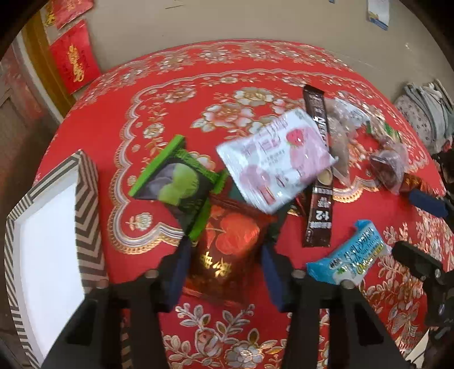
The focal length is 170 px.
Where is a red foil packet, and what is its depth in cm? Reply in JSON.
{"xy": [224, 253], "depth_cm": 9.9}
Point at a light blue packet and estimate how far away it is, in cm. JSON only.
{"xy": [350, 262], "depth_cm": 9.3}
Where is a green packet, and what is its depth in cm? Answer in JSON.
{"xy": [175, 180], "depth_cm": 11.5}
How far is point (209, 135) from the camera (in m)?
0.18
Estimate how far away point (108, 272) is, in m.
0.12
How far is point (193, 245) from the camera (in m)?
0.12
